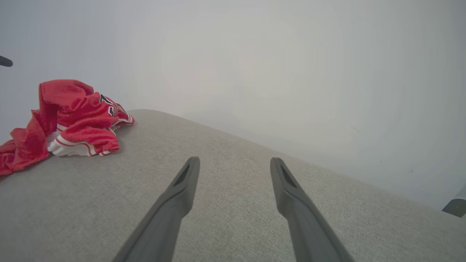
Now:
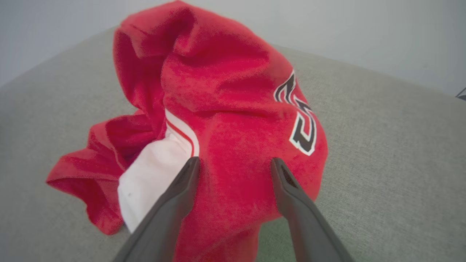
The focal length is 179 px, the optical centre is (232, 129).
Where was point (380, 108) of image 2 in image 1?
[381, 235]
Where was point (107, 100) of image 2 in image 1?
[72, 199]
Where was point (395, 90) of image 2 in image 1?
[394, 205]
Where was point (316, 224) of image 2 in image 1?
on the gripper
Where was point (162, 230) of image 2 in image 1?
on the gripper
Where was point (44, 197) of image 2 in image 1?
out of view
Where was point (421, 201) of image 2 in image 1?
out of view
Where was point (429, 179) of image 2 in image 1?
out of view
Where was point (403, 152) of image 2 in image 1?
out of view
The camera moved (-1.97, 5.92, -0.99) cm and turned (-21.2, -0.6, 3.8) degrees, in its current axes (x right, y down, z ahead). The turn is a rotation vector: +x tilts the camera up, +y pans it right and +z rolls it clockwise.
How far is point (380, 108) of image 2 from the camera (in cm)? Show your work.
Same point in image 1: (381, 235)
Lens distortion: too large to triangulate
Depth by eye ≈ 23.0 cm
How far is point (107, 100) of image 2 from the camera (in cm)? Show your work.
Same point in image 1: (72, 199)
Lens distortion: too large to triangulate
Depth by eye ≈ 25.2 cm
